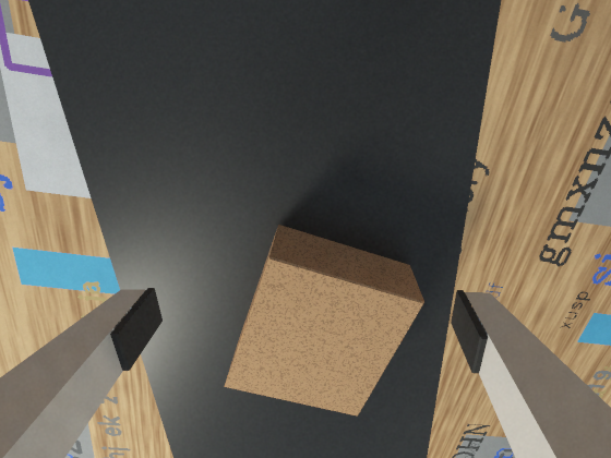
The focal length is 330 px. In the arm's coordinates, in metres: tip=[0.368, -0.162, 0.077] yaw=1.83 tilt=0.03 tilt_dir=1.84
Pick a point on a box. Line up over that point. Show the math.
Box: pixel (323, 323)
Where the gripper would land: (314, 207)
Offset right in the image ≈ 0.005 m
Offset up in the image ≈ -0.051 m
Image right, in the arm's axes = (cos(yaw), sin(yaw)) = (cos(1.83), sin(1.83)) = (-0.256, 0.967)
Image up, in the arm's axes = (-sin(yaw), cos(yaw)) = (-0.967, -0.256)
Move = offset right × image right + offset up × image up = 0.005 × (-0.256, 0.967) + (-0.051) × (-0.967, -0.256) = (0.048, 0.018) m
New position = tip + move = (0.368, -0.162) + (0.048, 0.018) = (0.416, -0.144) m
Length of the move = √(0.048² + 0.018²) = 0.051 m
Lined up before the move (within 0.02 m)? 0.051 ≥ 0.02, so no
